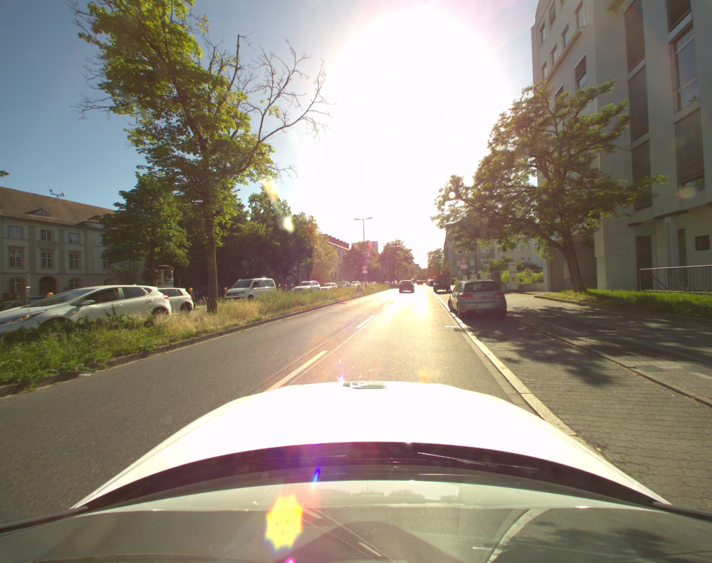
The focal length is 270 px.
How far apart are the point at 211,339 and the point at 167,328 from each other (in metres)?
1.07

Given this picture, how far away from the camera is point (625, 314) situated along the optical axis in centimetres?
858

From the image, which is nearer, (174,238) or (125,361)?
(125,361)

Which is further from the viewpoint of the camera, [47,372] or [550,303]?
[550,303]

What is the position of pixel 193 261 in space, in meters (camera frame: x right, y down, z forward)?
(-25.17, -2.75, 40.01)

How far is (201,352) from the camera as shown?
601 centimetres

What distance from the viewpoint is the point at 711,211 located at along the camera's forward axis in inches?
454

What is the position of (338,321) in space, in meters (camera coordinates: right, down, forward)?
(-0.87, 1.55, 10.05)

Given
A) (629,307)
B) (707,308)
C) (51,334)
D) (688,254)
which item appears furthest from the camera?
(688,254)

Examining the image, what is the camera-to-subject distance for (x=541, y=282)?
2325 centimetres

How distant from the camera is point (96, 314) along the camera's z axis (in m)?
7.45

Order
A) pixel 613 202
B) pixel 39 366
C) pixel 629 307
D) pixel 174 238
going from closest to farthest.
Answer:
pixel 39 366 → pixel 629 307 → pixel 613 202 → pixel 174 238

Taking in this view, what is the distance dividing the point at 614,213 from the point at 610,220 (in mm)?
2752

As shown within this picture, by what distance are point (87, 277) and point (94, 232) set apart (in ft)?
25.5

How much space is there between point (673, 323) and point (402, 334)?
6976mm

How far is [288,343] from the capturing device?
260 inches

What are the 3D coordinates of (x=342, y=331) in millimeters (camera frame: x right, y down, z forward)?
(-563, 1525, 8042)

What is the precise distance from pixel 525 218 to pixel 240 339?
15.2 metres

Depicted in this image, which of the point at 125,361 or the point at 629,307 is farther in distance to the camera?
the point at 629,307

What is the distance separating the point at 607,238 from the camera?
48.1 feet

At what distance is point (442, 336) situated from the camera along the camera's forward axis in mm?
7326

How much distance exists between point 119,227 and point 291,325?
24122mm

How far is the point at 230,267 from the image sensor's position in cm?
3848
